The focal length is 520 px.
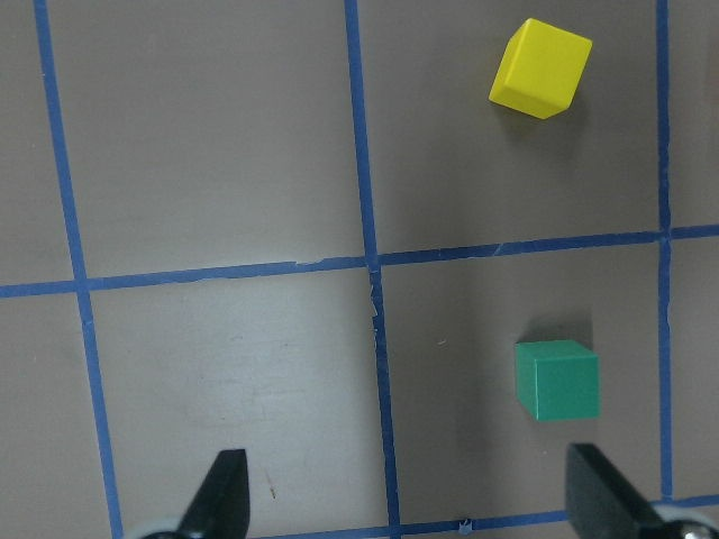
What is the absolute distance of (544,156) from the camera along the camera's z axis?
421 mm

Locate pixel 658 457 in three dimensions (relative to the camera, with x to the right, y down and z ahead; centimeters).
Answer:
(25.8, 16.2, 45.3)

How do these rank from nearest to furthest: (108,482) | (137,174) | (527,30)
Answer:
(527,30) → (137,174) → (108,482)

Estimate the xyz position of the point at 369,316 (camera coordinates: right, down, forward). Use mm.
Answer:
(5, 37, 433)

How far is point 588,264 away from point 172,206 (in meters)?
0.343

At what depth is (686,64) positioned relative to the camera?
41.4cm

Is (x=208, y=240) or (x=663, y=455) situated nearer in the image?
(x=208, y=240)

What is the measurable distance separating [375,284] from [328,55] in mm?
185

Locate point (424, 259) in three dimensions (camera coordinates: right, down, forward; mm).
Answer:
(51, -10, 428)

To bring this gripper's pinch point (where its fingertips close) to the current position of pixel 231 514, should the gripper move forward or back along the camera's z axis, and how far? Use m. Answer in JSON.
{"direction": "back", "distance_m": 0.031}

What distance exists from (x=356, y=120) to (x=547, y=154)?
15.6 centimetres

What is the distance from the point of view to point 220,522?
0.389 feet

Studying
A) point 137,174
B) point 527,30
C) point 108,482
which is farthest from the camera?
point 108,482

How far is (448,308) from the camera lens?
1.423 feet

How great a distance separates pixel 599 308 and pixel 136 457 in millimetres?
411

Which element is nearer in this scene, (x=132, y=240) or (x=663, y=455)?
(x=132, y=240)

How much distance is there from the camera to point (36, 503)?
44.7cm

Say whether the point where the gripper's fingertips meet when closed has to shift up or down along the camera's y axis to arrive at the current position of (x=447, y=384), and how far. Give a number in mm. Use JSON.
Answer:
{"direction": "down", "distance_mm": 38}

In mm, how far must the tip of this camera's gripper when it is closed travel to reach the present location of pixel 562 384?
270

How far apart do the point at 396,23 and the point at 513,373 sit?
30.0 centimetres

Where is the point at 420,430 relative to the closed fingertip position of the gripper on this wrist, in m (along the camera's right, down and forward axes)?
(0.037, 0.079, 0.285)

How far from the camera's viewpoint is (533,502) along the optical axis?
1.494ft

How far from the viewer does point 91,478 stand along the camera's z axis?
446 mm

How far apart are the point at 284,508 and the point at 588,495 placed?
37.6 centimetres

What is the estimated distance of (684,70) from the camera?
0.414 metres

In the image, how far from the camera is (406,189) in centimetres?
42.1

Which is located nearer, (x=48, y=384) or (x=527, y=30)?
(x=527, y=30)
